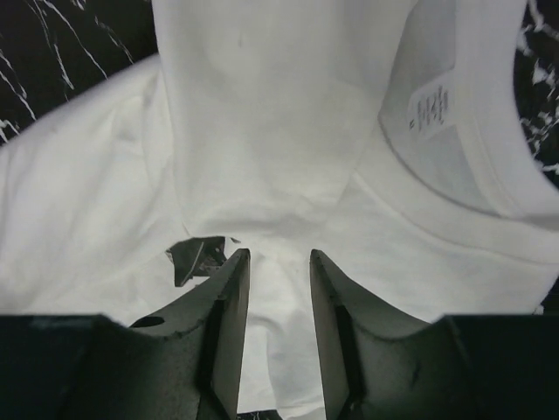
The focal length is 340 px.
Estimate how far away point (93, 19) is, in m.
0.210
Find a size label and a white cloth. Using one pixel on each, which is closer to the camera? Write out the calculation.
Size label: at (431, 102), depth ≈ 16.9 cm
White cloth: at (266, 153), depth ≈ 21.2 cm
Depths: 16.9 < 21.2
Closer to the camera: size label
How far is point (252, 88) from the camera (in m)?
0.197
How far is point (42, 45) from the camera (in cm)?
22.8
